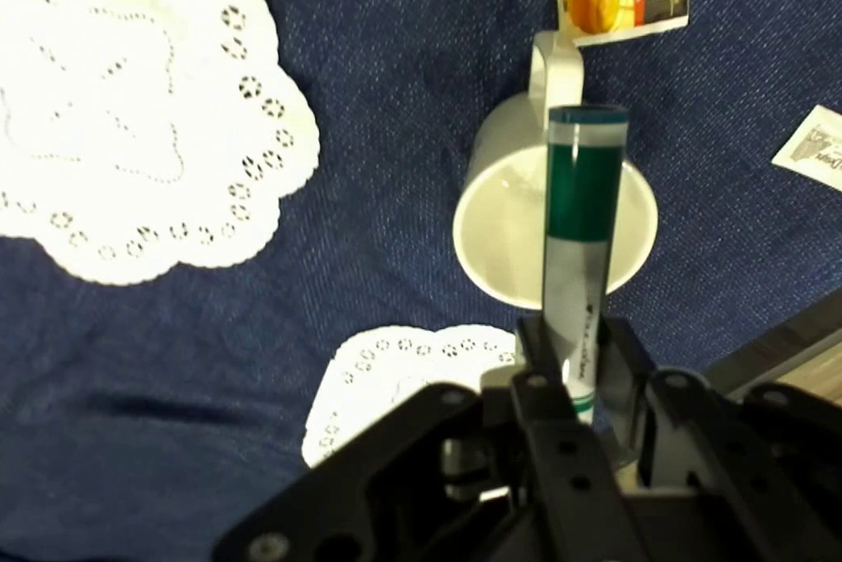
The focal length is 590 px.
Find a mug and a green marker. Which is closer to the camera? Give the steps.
Mug: pixel (499, 214), depth ≈ 29.1 cm
Green marker: pixel (585, 127), depth ≈ 14.2 cm
Depths: 14.2 < 29.1
Closer to the camera: green marker
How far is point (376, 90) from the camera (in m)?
0.324
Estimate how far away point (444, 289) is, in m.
0.424
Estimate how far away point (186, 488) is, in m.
0.605
